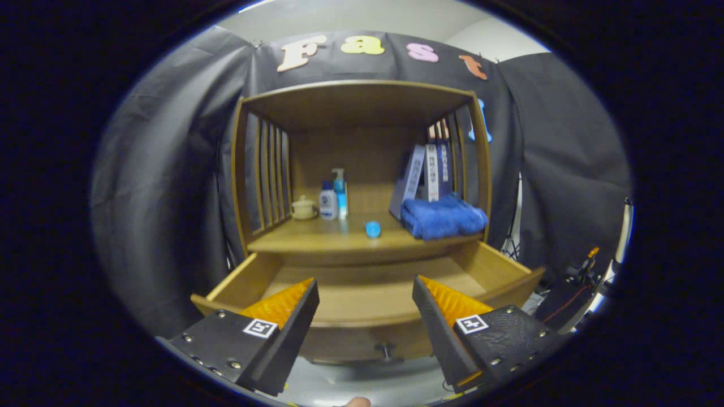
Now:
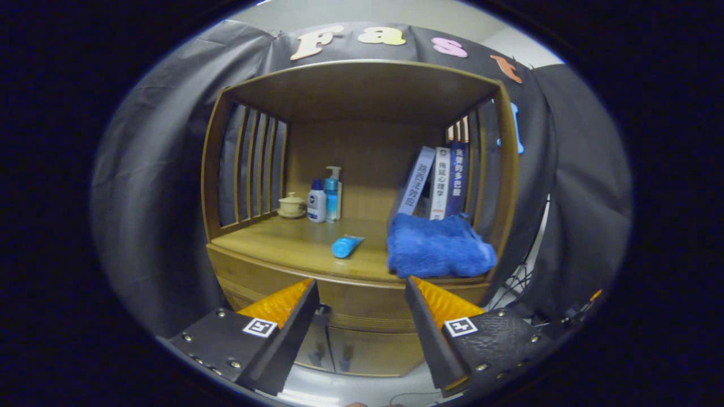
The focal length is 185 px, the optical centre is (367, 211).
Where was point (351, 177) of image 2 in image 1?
[352, 177]
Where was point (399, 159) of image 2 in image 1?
[390, 157]
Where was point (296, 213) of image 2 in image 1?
[309, 215]
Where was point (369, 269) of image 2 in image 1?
[401, 240]
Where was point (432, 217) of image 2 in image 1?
[430, 199]
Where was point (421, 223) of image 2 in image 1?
[425, 202]
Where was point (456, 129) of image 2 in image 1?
[436, 128]
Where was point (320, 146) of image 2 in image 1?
[320, 152]
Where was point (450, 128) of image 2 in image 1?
[431, 127]
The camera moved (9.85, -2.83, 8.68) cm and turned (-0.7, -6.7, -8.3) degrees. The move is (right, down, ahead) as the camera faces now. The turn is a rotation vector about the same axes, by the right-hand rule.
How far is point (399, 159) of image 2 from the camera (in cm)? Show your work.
Match in image 1: (390, 157)
Lens distortion: too large to triangulate
Estimated depth ≈ 56.1 cm
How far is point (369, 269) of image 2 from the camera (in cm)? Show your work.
Match in image 1: (401, 240)
Lens distortion: too large to triangulate
Estimated depth ≈ 27.5 cm
